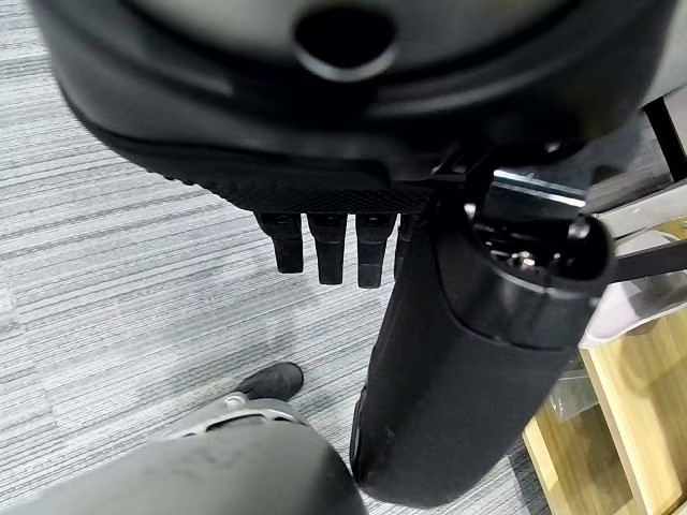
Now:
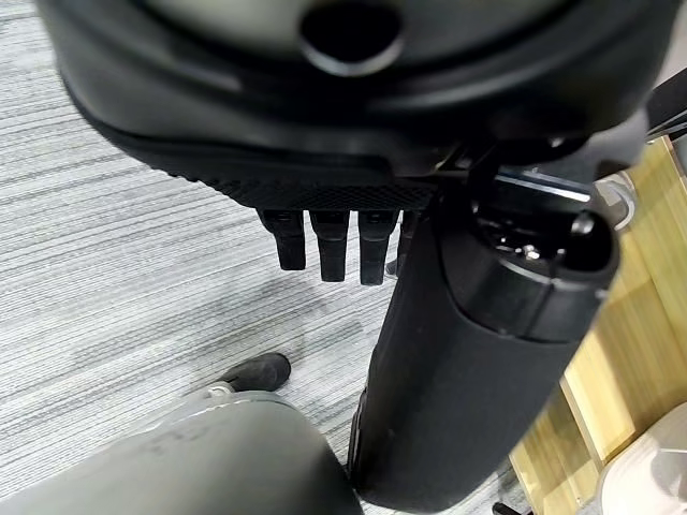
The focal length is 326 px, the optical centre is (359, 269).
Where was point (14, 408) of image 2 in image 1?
[80, 443]
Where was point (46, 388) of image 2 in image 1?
[112, 425]
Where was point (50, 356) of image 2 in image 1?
[117, 393]
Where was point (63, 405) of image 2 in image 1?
[127, 441]
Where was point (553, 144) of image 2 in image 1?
on the gripper
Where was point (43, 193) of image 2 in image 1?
[114, 233]
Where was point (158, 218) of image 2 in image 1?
[222, 259]
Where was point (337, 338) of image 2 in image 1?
hidden
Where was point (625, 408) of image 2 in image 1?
[674, 472]
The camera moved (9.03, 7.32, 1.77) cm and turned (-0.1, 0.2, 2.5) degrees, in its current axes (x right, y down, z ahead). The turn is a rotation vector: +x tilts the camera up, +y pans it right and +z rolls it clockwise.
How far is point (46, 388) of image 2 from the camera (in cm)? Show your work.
Match in image 1: (112, 425)
Lens distortion: small
With the camera's turn undone = (112, 425) rotated by (0.1, -0.2, -2.5) degrees = (117, 435)
Shift in x = 117 - 46 = 71 px
Pixels from centre = 117 - 359 = -242 px
Depth = (focal length × move right - pixels from centre × move ahead) / shift = (326 × 9.03 - (-242) × 1.77) / 71 = (2943.78 - (-428.34)) / 71 = 3372.12 / 71 = 47.5 cm
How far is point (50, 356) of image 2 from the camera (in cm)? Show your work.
Match in image 1: (117, 393)
Lens distortion: small
With the camera's turn undone = (117, 393) rotated by (0.1, -0.2, -2.5) degrees = (121, 403)
Shift in x = 121 - 50 = 71 px
Pixels from centre = 121 - 359 = -238 px
Depth = (focal length × move right - pixels from centre × move ahead) / shift = (326 × 9.03 - (-238) × 1.77) / 71 = (2943.78 - (-421.26)) / 71 = 3365.04 / 71 = 47.4 cm
